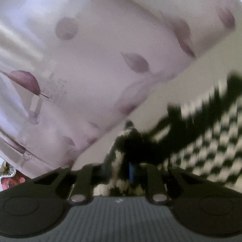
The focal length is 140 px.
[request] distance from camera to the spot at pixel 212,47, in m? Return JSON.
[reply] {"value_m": 0.259}
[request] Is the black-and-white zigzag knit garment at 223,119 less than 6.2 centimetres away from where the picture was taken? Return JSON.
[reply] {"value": false}
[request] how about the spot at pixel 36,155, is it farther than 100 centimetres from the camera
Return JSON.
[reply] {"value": false}
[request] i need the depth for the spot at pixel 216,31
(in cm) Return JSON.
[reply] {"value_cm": 22.9}
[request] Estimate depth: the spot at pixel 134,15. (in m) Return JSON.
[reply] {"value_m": 0.265}
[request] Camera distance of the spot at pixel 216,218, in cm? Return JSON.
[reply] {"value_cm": 3.5}
